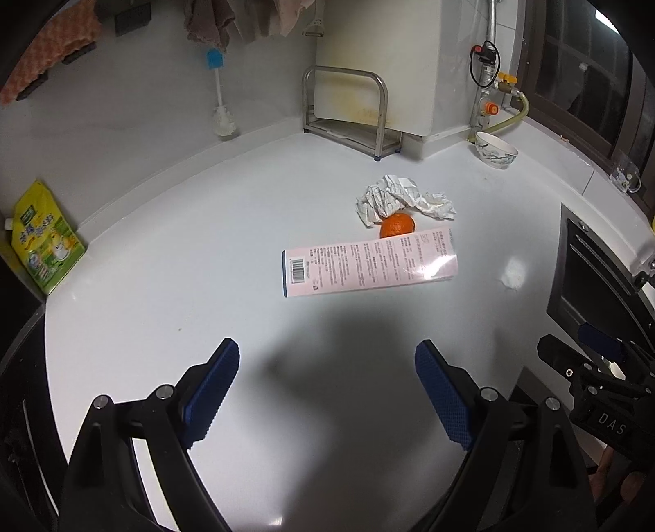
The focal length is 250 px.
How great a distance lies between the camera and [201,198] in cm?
36.1

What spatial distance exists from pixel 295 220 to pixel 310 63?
15.82 inches

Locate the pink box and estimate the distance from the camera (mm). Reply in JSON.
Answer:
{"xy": [368, 264], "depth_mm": 258}

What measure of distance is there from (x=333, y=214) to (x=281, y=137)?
1.003 ft

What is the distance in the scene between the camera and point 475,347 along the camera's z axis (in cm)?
21.2

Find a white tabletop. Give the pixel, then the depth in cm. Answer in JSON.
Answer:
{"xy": [172, 262], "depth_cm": 27.6}

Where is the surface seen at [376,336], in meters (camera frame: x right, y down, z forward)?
(0.044, 0.057, 0.223)

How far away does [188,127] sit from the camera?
0.347 m

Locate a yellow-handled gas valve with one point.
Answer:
(507,80)

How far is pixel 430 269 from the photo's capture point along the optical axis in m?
0.250

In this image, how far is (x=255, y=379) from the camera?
0.196 m

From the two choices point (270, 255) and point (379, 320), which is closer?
point (379, 320)

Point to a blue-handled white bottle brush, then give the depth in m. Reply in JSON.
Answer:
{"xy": [220, 109], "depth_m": 0.359}

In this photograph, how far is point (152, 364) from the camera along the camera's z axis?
0.637 ft

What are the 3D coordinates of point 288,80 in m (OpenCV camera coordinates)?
(-0.082, -0.411, 0.410)

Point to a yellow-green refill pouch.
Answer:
(44, 242)

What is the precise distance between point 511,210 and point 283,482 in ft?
1.696

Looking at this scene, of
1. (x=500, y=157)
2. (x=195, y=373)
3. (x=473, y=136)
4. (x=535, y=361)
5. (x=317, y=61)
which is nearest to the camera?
(x=195, y=373)

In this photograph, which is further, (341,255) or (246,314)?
(341,255)

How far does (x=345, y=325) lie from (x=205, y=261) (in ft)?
0.595

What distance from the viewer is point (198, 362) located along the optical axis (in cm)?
20.1

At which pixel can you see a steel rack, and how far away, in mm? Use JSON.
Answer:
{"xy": [381, 109], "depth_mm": 350}

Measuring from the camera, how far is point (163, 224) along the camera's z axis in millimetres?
324
